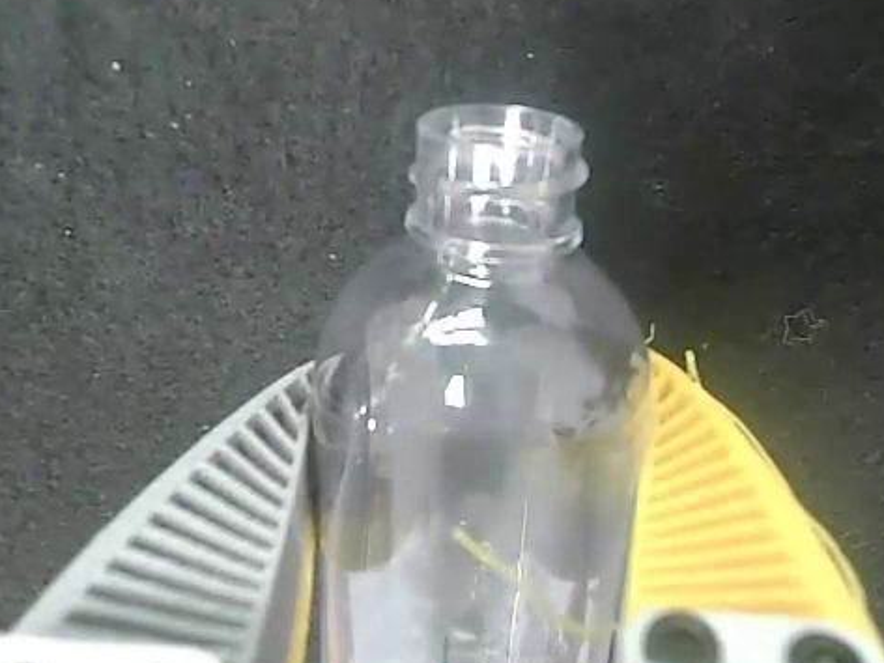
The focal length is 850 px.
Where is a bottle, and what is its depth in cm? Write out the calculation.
Pixel: (483, 419)
Opposite edges: (313, 411), (649, 411)
Apparent size = 649 - 313 = 336 px
Physical size ~ 4.3 cm
Depth = focal length * physical size / apparent size = 850 * 4.3 / 336 = 10.9 cm
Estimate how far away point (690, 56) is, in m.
0.124
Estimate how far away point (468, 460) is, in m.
0.100
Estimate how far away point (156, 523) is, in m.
0.092
